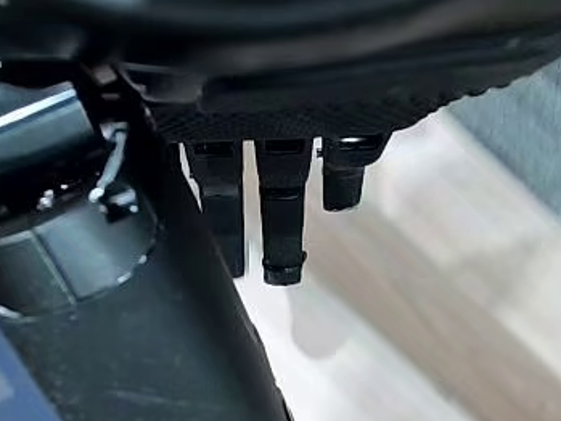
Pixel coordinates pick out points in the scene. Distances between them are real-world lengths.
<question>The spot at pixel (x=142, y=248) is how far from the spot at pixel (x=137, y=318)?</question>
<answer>~1.0 cm.</answer>
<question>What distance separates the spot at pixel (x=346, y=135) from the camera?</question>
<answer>~8.2 cm.</answer>
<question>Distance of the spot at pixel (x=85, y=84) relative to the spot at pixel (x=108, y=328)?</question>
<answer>~3.0 cm.</answer>
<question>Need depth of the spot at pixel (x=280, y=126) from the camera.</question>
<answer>~7.3 cm.</answer>
